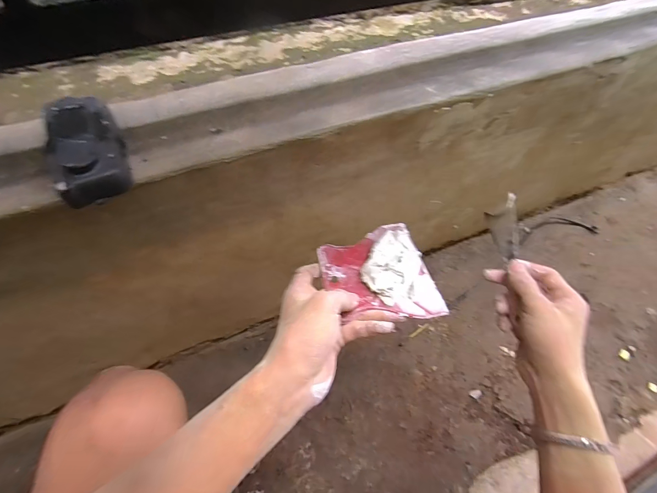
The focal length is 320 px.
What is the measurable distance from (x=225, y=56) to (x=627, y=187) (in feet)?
5.030

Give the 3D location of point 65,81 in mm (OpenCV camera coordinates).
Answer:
(-1007, -634, 1231)

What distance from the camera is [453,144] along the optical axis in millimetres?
422

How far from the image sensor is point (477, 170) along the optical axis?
50.3cm

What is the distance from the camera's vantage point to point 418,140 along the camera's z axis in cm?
38.4

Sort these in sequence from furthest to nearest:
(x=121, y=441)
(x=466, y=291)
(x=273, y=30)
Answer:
(x=273, y=30) → (x=466, y=291) → (x=121, y=441)

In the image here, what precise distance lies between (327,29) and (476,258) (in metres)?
1.332

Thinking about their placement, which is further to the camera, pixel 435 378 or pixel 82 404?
pixel 435 378

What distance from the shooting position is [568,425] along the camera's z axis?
0.948 feet

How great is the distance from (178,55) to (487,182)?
137.4 centimetres

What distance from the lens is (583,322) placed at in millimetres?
324

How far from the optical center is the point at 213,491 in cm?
23.3

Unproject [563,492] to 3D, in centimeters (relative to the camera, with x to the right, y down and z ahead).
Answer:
(20.5, 21.4, 27.9)

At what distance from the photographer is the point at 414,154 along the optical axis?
401 mm

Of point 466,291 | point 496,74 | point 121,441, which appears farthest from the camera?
point 466,291

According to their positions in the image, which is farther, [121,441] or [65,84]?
[65,84]

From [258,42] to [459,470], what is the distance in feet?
5.430

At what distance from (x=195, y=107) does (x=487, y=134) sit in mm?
364

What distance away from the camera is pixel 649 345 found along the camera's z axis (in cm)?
73.2

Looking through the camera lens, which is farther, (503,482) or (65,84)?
(65,84)

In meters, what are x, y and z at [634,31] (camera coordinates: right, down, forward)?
(0.415, -0.292, 0.436)

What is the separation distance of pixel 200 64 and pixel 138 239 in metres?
1.294

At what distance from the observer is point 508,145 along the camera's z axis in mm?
479
